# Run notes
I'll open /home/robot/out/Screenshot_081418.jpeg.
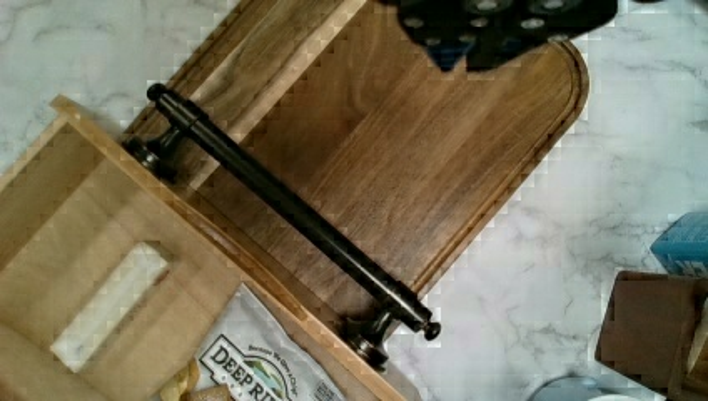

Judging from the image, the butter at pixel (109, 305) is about 118 mm long.
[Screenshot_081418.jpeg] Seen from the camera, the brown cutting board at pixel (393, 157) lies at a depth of 477 mm.
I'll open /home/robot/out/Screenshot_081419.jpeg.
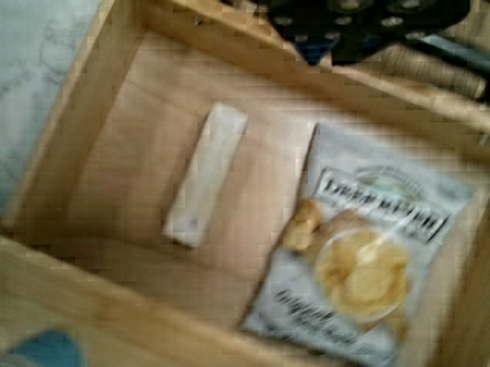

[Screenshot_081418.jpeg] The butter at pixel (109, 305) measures 29 mm across.
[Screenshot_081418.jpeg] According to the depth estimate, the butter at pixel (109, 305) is 428 mm from the camera.
